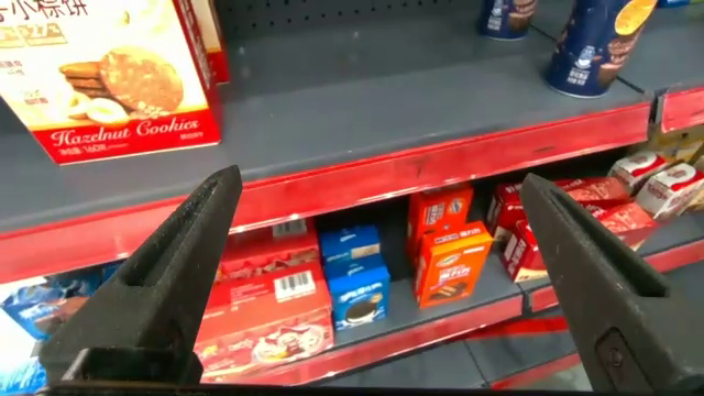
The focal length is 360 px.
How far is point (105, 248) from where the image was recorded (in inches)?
11.47

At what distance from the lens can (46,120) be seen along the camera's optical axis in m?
0.290

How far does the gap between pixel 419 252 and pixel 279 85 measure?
1.188 feet

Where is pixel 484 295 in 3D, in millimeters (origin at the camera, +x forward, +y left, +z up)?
(698, -258, -182)

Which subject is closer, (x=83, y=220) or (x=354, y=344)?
(x=83, y=220)

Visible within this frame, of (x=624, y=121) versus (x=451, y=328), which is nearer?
(x=624, y=121)

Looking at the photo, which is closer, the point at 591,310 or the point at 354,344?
the point at 591,310

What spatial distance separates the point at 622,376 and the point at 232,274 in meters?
0.532

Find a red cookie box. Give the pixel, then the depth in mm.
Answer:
(110, 77), 276 mm

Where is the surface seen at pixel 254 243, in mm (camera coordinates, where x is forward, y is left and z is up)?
(569, 155, -66)

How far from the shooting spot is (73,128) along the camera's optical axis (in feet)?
0.980

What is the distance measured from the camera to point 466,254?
59.0 centimetres

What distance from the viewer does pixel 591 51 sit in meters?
0.352

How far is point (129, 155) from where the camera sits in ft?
1.074

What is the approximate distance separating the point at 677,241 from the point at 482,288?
0.406 m

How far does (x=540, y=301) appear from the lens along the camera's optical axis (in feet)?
2.347

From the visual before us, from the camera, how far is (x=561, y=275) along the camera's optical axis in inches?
4.00

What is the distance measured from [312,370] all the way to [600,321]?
24.41 inches
